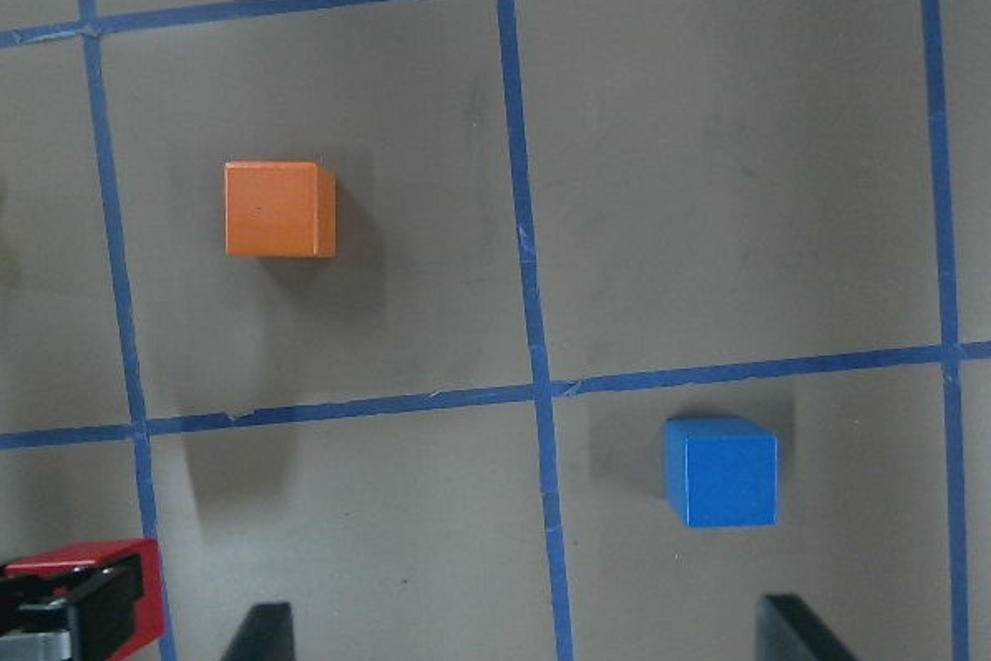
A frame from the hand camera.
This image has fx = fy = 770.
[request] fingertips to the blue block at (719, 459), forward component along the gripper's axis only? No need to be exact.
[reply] Approximately 25 cm
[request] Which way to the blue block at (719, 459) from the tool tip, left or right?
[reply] Right
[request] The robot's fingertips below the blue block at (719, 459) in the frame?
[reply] Yes
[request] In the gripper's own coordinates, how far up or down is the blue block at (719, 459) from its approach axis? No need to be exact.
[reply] Down: 3 cm
